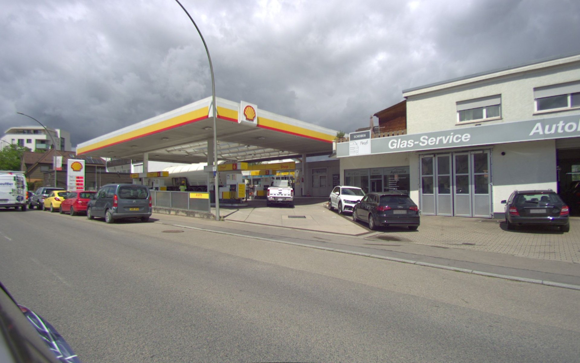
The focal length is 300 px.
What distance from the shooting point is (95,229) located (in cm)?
1167

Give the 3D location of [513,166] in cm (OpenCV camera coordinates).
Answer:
(1126, -69, 1484)

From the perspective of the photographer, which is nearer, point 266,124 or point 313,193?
point 266,124

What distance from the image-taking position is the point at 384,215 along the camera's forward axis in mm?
10943

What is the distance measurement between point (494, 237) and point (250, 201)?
21560 millimetres

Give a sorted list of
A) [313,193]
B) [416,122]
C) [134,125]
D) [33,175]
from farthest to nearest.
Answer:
[33,175] > [313,193] > [134,125] > [416,122]

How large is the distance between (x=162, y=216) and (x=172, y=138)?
691cm

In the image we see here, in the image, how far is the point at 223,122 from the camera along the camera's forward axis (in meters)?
17.5

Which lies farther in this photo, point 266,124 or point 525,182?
point 266,124

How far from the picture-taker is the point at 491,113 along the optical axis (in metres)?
15.8

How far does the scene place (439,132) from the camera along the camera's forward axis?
16.2 metres

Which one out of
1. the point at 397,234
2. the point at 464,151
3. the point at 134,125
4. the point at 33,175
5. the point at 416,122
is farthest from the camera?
the point at 33,175

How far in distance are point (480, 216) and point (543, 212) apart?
5909 millimetres

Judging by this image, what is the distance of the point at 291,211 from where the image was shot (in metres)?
18.6

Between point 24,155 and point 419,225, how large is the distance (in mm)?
69724

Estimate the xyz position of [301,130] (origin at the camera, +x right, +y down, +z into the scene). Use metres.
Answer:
(1.15, -3.37, 21.10)

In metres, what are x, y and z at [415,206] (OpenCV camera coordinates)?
(4.71, 0.91, 10.93)

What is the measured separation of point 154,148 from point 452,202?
23337 mm

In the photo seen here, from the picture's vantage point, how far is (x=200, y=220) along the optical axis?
15262 millimetres

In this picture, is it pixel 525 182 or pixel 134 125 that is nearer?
pixel 525 182

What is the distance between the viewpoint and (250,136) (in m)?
21.6

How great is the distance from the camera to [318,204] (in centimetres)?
2508

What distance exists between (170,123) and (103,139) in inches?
455
